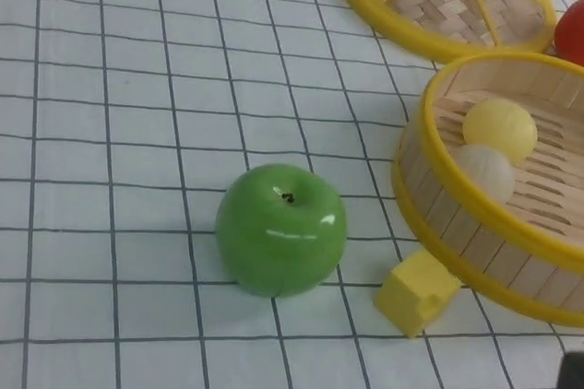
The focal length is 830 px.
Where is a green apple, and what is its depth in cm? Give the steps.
Location: (281, 209)
Edges: (280, 164), (280, 296)
Size in pixels = 296 - 164 = 132 px
Physical size ≈ 7.9 cm
Depth = focal length × physical size / size in pixels = 830 × 7.9 / 132 = 49.7 cm
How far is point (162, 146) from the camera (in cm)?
58.4
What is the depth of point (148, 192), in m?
0.553
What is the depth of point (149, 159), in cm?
57.3
